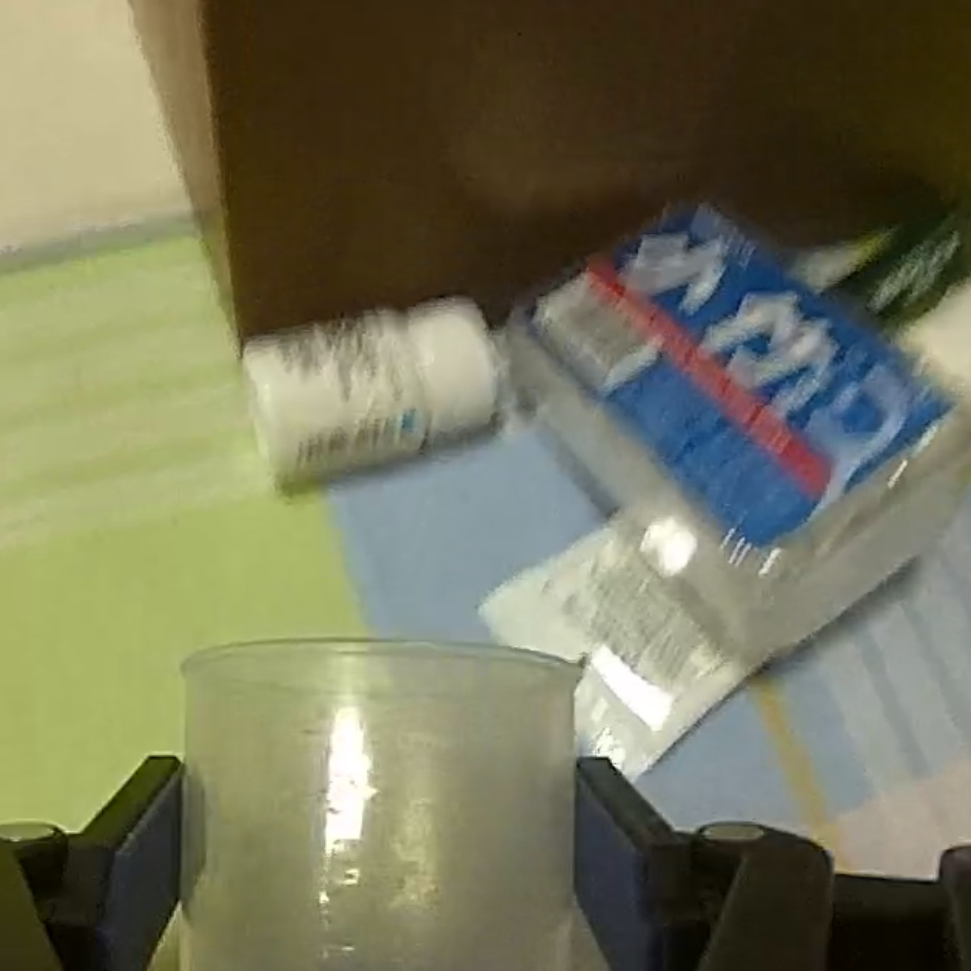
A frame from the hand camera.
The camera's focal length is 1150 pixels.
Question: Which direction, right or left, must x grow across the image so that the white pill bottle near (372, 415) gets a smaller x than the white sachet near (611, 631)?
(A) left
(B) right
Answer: (B)

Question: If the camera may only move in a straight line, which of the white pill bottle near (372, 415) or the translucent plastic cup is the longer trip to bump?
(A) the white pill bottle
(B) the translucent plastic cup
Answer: (A)

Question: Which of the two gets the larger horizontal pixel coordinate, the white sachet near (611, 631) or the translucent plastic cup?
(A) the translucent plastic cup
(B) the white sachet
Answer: (B)

